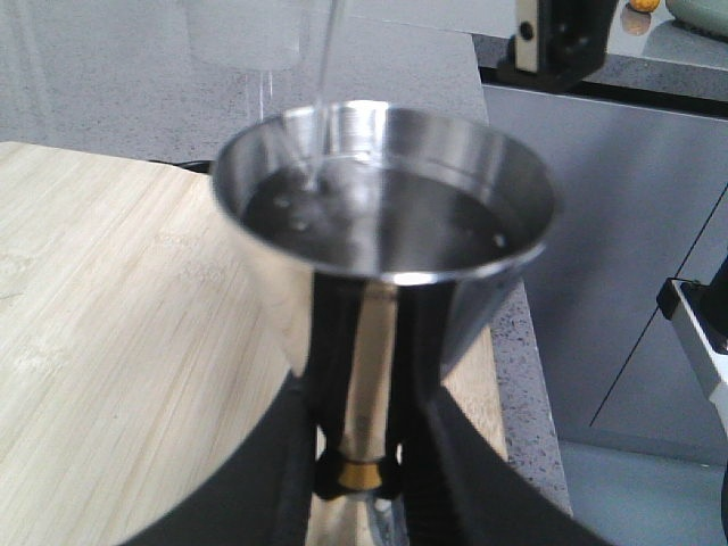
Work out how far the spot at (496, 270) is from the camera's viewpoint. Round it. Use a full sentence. Seen from the camera, the spot at (496, 270) lies at a depth of 7 cm.
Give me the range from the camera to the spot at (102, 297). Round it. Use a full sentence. Relative to the camera, the spot at (102, 297) sits at a depth of 24 cm.
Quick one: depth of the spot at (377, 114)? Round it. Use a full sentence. In this image, the depth of the spot at (377, 114) is roughly 11 cm.
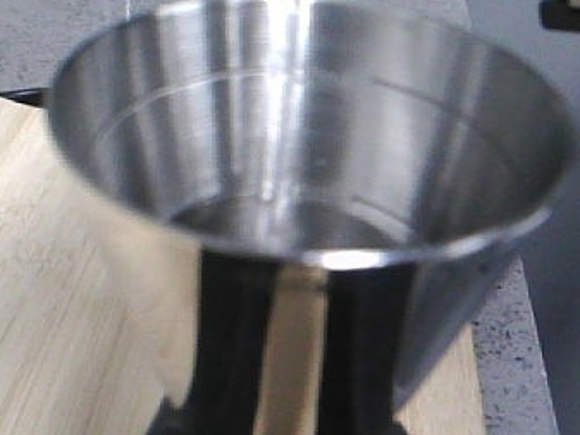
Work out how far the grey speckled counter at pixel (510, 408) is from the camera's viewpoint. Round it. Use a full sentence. Seen from the camera, the grey speckled counter at pixel (510, 408) lies at a depth of 25 cm.
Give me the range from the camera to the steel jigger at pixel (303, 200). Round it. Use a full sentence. Relative to the camera, the steel jigger at pixel (303, 200) sits at a depth of 13 cm.
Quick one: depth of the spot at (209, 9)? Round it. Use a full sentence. In this image, the depth of the spot at (209, 9) is roughly 11 cm.
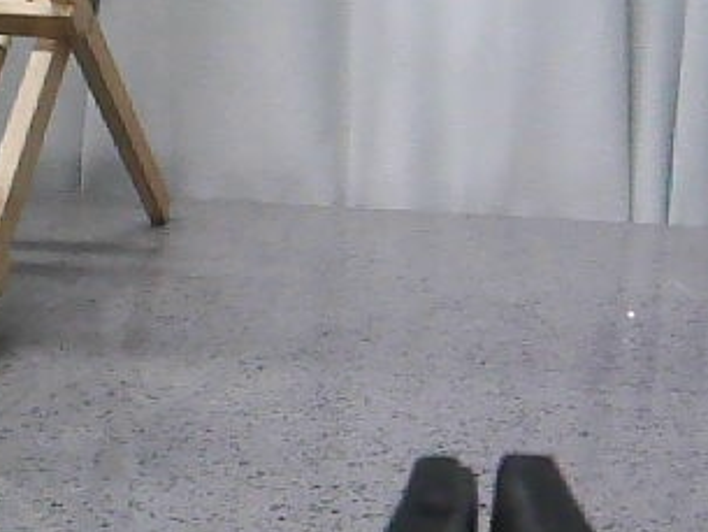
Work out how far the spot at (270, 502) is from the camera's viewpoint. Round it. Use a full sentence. Seen from the camera, the spot at (270, 502) lies at a depth of 39 cm.
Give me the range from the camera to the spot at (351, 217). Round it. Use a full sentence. Relative to the camera, the spot at (351, 217) sits at a depth of 76 cm.
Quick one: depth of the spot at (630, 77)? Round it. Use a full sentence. In this image, the depth of the spot at (630, 77) is roughly 75 cm.
